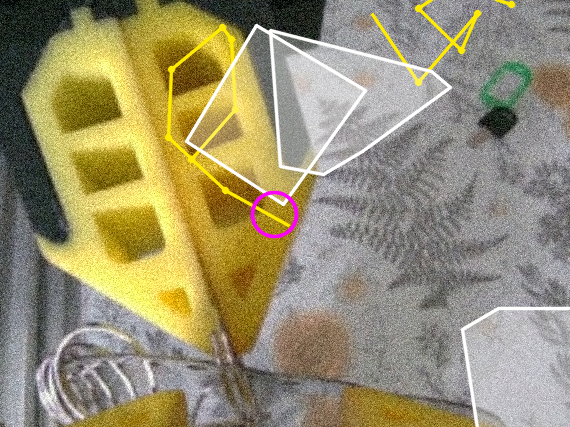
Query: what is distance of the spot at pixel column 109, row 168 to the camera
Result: About 0.095 m from the camera.
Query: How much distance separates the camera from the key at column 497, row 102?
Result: It's about 0.358 m away.
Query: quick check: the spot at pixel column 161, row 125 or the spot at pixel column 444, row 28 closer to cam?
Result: I'd say the spot at pixel column 161, row 125.
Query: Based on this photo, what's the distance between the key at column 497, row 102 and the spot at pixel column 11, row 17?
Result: Close to 0.328 m.
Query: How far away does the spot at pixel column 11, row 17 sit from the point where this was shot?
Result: Somewhere near 0.091 m.
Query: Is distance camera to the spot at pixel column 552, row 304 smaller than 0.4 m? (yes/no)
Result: yes
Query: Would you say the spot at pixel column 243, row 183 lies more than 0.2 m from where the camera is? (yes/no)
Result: no
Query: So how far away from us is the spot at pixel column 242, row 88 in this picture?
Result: I'd say 0.093 m.
